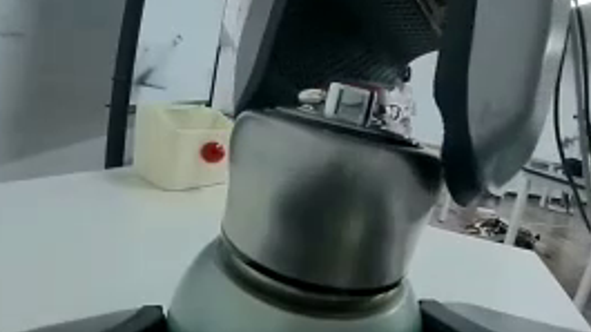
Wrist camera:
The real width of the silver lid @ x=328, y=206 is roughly 5 cm.
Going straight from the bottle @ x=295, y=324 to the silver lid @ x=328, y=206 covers 3 cm.
